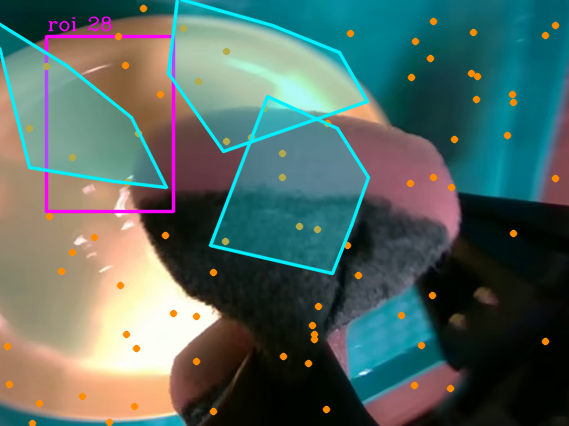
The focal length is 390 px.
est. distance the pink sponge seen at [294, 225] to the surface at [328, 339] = 24 mm.
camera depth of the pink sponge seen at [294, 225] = 66 mm.
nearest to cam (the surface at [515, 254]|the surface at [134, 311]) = The surface at [515, 254].
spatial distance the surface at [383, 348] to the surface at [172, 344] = 154 mm.
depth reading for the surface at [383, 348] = 276 mm.
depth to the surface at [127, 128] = 134 mm.
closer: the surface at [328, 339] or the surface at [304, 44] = The surface at [328, 339].
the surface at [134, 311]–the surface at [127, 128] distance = 89 mm.
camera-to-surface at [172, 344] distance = 198 mm.
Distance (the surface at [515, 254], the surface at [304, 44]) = 102 mm.
